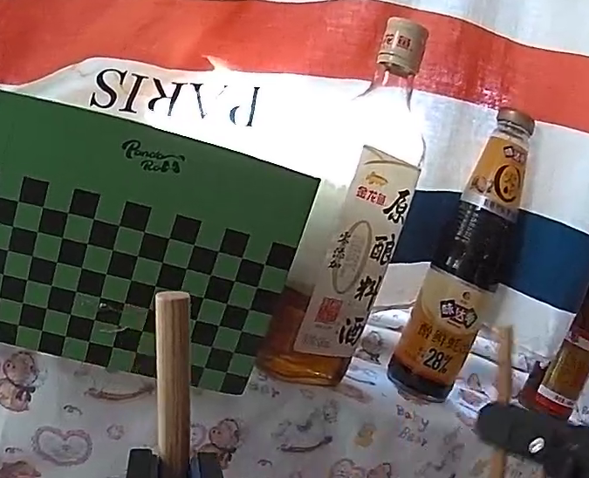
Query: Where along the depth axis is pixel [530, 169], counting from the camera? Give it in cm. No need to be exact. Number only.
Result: 43
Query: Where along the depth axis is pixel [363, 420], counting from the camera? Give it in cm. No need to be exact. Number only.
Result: 36
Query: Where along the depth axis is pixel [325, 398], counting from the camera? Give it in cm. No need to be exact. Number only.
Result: 35
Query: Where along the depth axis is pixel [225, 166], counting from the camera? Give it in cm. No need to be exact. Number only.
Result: 27
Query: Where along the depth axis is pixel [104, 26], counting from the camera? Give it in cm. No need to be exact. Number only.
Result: 31
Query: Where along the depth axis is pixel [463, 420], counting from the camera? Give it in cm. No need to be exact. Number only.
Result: 40
